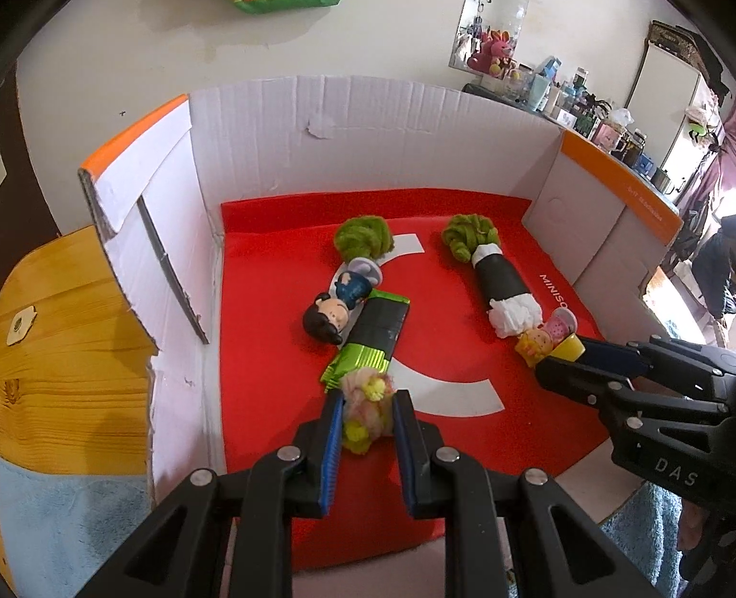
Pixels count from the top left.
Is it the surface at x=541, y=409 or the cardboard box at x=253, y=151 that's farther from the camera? Probably the cardboard box at x=253, y=151.
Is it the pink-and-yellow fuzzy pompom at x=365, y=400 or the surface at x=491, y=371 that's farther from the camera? Probably the surface at x=491, y=371.
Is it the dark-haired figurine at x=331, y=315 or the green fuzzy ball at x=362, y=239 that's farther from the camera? Probably the green fuzzy ball.
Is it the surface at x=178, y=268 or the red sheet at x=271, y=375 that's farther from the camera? Probably the red sheet at x=271, y=375.
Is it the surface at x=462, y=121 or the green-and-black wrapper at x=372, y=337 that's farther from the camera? Probably the surface at x=462, y=121.
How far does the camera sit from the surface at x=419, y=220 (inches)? Its depth is about 8.6 in.
